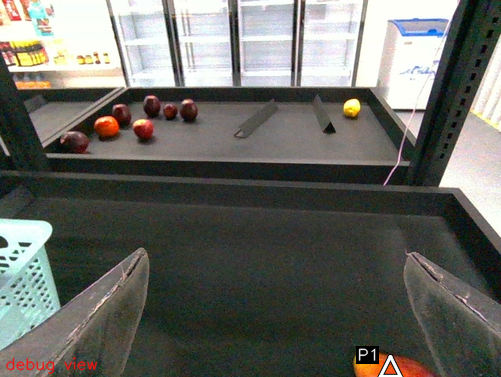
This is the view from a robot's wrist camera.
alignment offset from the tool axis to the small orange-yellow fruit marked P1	right by 19 cm / down by 36 cm
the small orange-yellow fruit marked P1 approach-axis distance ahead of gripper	18 cm
